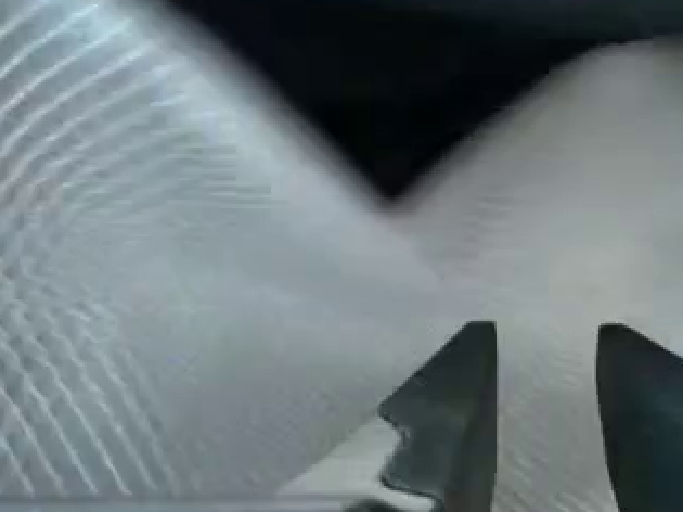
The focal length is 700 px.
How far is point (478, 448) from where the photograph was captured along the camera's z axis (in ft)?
0.214

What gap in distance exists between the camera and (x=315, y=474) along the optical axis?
6.2cm

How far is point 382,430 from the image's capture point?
7.0 cm

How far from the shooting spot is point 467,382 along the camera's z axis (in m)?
0.080
